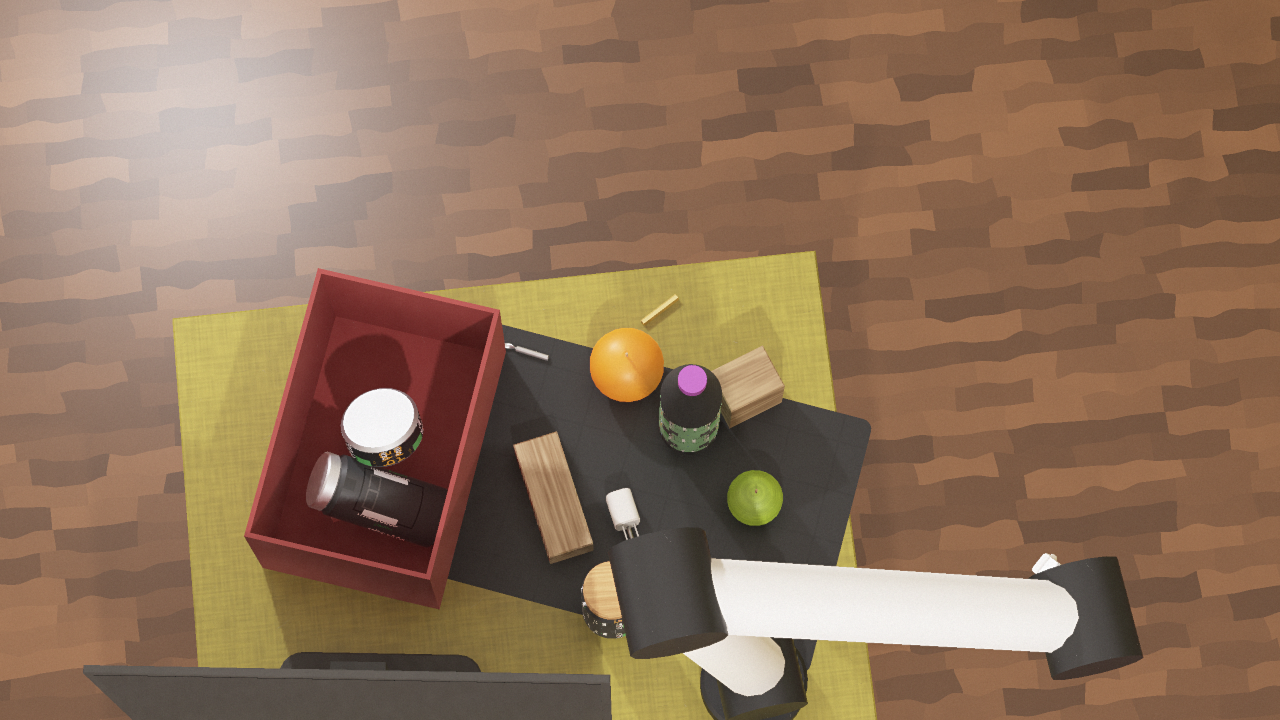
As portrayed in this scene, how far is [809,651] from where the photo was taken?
3.355 metres

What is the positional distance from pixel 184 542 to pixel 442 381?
33.11 inches

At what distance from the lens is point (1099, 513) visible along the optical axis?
4.155 m

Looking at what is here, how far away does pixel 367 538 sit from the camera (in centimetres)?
338.3

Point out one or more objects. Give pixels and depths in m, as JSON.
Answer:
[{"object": "charger", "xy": [623, 511], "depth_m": 3.357}]

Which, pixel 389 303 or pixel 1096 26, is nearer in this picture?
pixel 389 303

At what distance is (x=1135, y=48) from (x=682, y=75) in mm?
638

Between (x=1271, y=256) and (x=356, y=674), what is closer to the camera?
(x=356, y=674)

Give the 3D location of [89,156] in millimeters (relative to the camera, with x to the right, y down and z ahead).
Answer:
(-764, -283, 4281)

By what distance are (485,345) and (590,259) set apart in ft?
2.770

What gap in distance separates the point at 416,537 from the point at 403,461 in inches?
4.43

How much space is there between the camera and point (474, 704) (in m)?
3.095

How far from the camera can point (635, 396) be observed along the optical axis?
11.090ft

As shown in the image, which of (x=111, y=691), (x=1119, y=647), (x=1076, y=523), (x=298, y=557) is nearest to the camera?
(x=1119, y=647)

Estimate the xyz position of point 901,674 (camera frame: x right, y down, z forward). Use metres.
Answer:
(0.348, 0.418, 4.097)

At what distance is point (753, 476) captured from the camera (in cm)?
335.3

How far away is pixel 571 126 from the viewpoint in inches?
169.09

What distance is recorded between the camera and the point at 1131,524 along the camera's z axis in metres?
4.151
